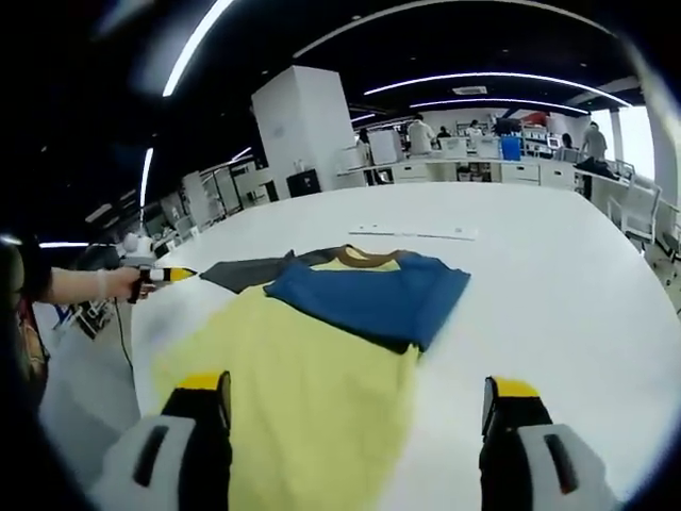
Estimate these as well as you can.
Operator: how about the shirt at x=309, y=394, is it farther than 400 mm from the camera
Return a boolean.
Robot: False
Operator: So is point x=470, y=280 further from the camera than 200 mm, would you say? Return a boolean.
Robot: True
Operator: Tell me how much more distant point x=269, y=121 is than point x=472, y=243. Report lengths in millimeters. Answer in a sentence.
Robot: From the viewpoint, point x=269, y=121 is farther than point x=472, y=243 by approximately 2148 mm.
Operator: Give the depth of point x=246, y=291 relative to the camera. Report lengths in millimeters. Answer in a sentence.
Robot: By my estimate, point x=246, y=291 is 378 mm from the camera.
